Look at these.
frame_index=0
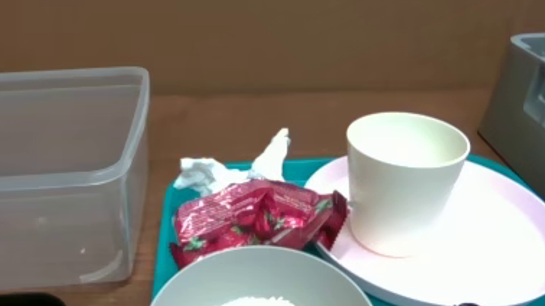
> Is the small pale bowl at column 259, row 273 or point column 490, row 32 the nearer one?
Should be the small pale bowl at column 259, row 273.
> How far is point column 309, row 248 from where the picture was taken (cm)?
Its depth is about 33.1 cm.
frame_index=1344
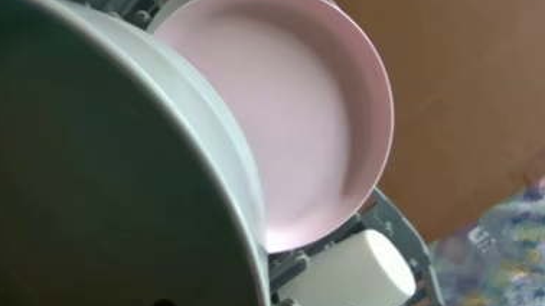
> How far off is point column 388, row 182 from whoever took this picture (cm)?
That's 87.2 cm.
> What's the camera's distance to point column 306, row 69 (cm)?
Estimated at 34.6 cm.
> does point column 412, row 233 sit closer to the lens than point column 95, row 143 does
No.
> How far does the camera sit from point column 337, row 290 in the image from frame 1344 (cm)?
34.7 cm or so.
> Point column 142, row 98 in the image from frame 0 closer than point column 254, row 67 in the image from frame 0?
Yes.
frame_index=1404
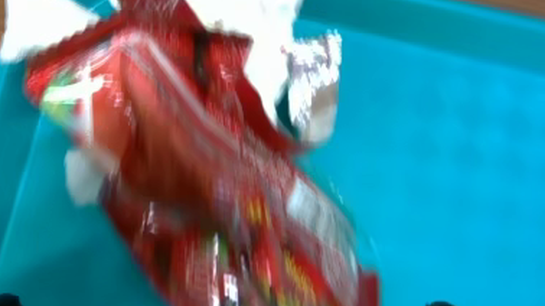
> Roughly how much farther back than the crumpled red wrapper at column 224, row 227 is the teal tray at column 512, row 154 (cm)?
Depth difference is 6.9 cm.
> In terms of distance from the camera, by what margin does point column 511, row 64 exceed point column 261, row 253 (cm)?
Roughly 7.6 cm.
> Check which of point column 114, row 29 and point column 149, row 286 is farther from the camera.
Point column 149, row 286 is further away.
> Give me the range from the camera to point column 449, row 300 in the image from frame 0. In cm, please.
Its depth is about 30.9 cm.
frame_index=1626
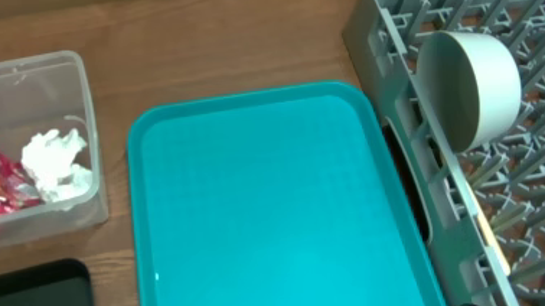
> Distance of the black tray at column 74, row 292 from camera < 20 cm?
No.
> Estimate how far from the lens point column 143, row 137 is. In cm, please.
Point column 143, row 137 sits about 56.3 cm away.
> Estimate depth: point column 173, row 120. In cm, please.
Somewhere near 57.9 cm.
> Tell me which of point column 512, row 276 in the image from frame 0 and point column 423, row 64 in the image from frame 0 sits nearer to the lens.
The closer one is point column 512, row 276 in the image from frame 0.
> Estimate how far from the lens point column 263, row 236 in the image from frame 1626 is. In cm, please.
Roughly 51.9 cm.
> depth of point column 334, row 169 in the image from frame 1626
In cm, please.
Somewhere near 56.2 cm.
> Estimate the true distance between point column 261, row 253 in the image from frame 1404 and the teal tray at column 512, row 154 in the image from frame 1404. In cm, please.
Estimated: 12.1 cm.
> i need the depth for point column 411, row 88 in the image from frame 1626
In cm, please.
Somewhere near 51.5 cm.
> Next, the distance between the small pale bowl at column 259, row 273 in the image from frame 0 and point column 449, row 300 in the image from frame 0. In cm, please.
I'd say 12.3 cm.
